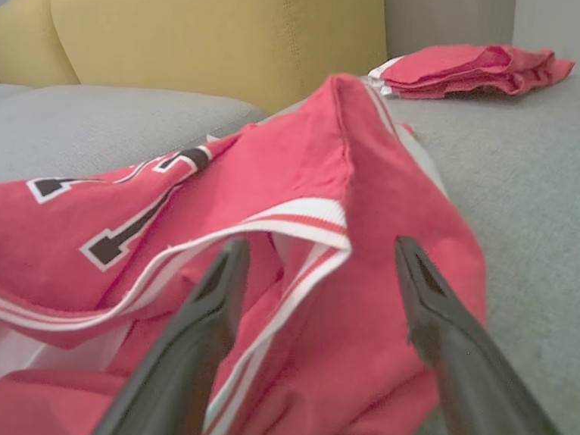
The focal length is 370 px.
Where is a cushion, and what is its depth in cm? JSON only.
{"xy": [62, 129], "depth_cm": 58.2}
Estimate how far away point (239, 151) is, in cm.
15.2
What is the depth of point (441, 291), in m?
0.084
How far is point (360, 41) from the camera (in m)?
0.718
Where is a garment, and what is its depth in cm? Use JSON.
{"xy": [431, 73], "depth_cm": 36.0}
